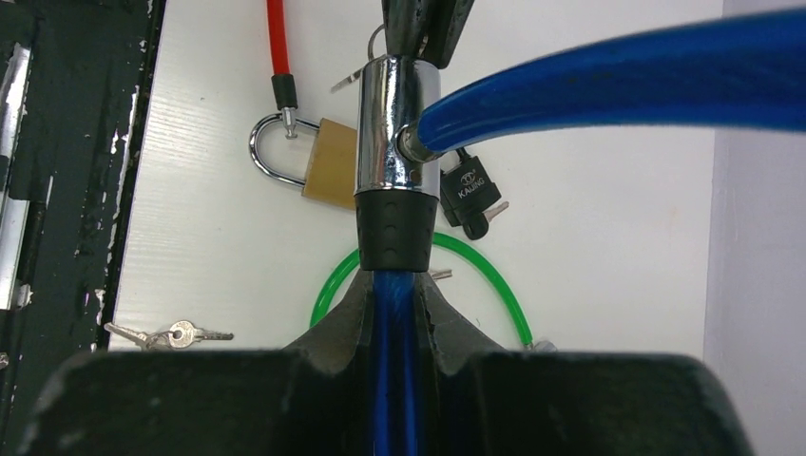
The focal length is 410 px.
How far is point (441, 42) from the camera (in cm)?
11.7
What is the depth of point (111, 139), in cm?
28.3
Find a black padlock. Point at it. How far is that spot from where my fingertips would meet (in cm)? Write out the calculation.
Where the fingertips would meet: pixel (396, 275), depth ≈ 15.0 cm
Black padlock: pixel (469, 190), depth ≈ 37.7 cm
Ahead = object depth − fingertip depth = 37.7 − 15.0 = 22.7 cm
Right of the fingertips ≈ 6.4 cm
Down from the fingertips ≈ -5.2 cm
Distance = √(ahead² + right² + down²) = √(22.7² + 6.4² + (-5.2)²) = 24.2 cm
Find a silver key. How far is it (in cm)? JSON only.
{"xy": [185, 334], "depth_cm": 29.9}
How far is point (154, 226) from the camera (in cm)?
29.3
